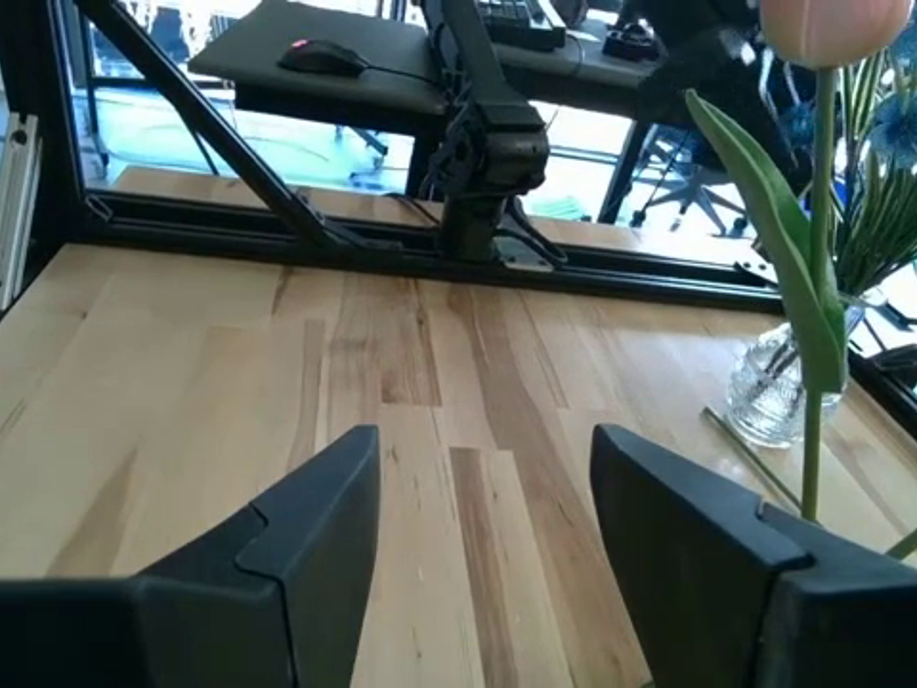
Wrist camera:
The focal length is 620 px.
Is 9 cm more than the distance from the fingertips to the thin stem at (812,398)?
no

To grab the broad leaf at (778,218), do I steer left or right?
Should be right.

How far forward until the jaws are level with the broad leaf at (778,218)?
About 80 mm, forward only.

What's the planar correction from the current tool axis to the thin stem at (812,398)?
To line the gripper up with the thin stem at (812,398) in its own frame, it should move 107 mm right and 27 mm down.

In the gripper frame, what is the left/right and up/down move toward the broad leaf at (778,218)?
Move the gripper 85 mm right and 28 mm up.

